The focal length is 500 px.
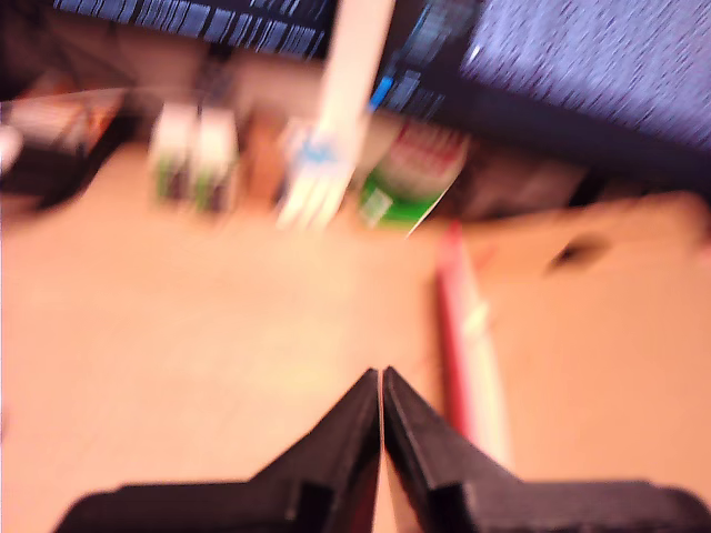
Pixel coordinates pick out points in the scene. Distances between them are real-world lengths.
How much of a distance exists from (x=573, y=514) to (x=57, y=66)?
0.54 metres

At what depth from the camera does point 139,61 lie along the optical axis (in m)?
0.46

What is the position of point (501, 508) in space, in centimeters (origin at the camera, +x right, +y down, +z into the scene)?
(1.4, 2.5, 5.4)

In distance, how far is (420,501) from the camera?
0.265 ft

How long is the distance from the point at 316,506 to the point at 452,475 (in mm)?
26

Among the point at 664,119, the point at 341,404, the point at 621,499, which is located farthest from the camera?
the point at 664,119

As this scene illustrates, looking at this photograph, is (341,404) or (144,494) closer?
(144,494)

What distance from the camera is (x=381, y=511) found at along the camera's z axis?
29.2 cm

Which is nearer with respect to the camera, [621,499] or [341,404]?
[621,499]

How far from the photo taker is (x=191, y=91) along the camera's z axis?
480 mm

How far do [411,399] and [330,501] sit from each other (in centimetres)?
4.2

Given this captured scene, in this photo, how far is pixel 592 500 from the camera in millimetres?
54

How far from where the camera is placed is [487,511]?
53 mm

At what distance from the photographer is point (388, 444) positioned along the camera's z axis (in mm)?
114

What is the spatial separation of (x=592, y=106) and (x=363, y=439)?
0.46 meters

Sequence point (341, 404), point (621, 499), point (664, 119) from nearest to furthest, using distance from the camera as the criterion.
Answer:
point (621, 499), point (341, 404), point (664, 119)

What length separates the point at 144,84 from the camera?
0.47 m

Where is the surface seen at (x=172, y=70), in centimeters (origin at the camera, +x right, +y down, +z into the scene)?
(-18.2, -19.3, 47.2)

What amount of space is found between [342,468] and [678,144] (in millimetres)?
520

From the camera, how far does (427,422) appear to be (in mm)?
99

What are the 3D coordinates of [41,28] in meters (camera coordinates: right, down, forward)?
(-0.280, -0.214, 0.431)

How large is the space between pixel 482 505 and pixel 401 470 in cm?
4.6
